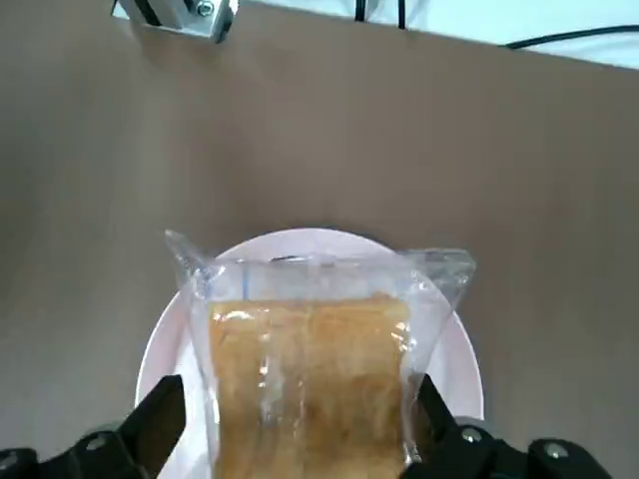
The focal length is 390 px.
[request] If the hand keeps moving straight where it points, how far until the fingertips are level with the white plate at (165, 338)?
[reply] Approx. 6 centimetres.
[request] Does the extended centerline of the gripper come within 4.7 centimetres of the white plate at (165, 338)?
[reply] no
